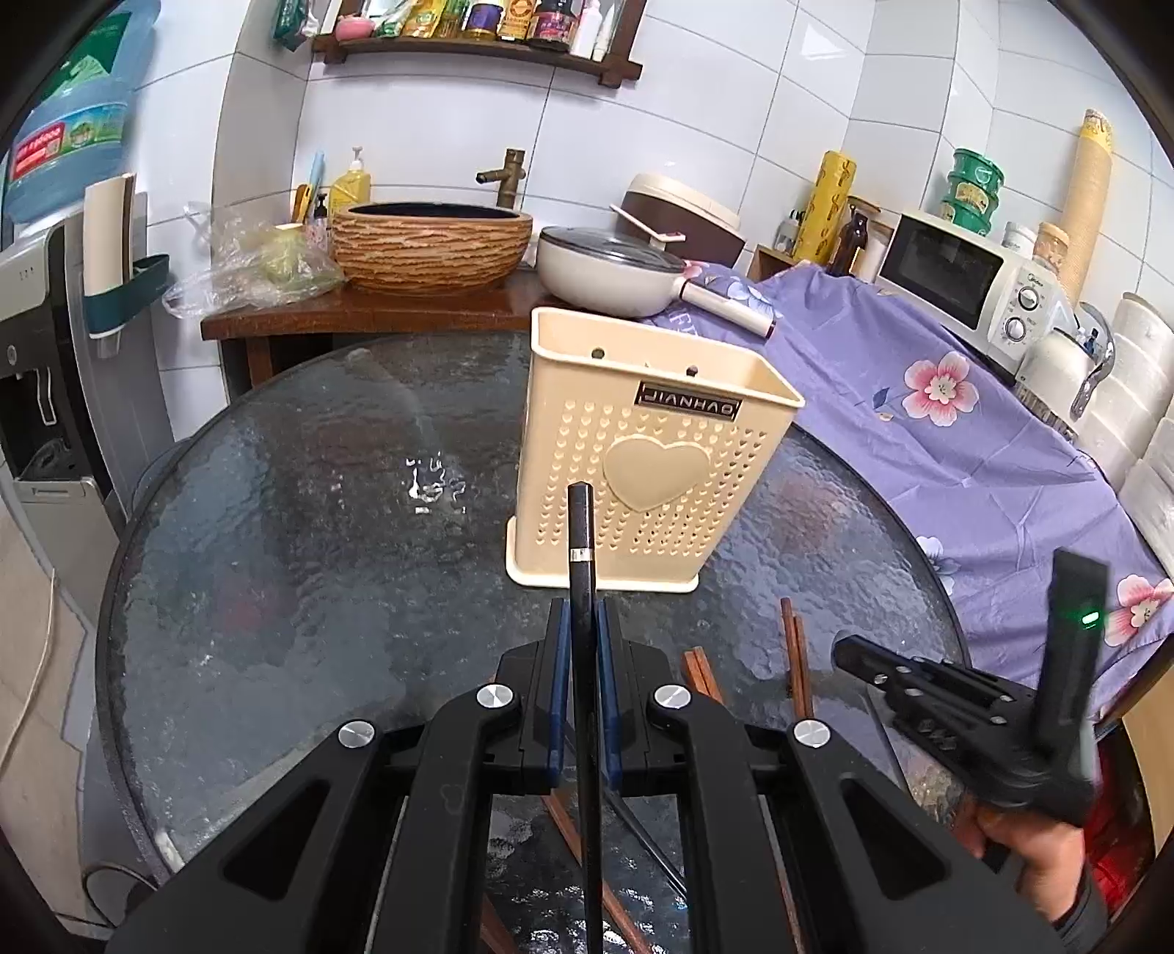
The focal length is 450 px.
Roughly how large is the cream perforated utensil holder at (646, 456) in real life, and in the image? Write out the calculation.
True size ~ 16.7 cm
Opposite edges: (640, 589), (671, 331)
Apparent size = sqrt((671 - 640)**2 + (589 - 331)**2) = 260 px
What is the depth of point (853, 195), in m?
0.854
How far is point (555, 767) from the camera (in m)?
0.062
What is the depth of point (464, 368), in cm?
50.4
